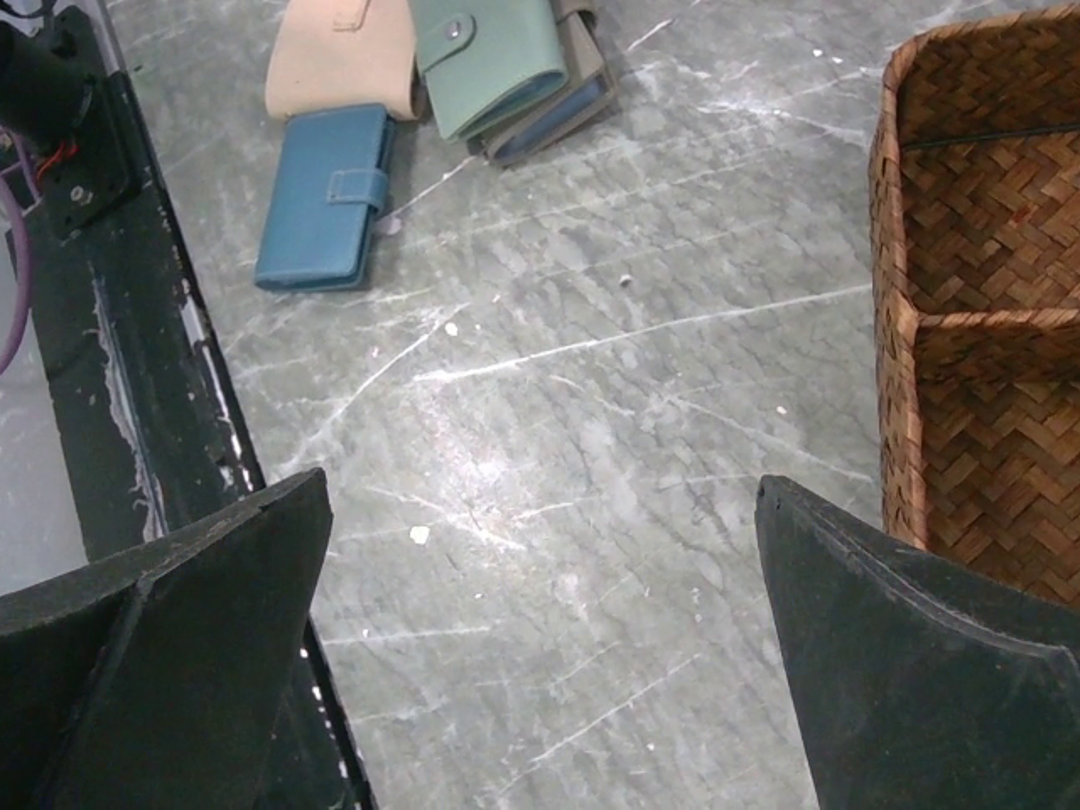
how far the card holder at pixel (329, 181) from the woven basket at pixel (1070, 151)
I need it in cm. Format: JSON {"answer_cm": 35.9}
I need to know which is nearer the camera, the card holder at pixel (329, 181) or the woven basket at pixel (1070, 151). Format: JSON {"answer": "woven basket"}
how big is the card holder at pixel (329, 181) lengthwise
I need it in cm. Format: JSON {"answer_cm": 10.8}
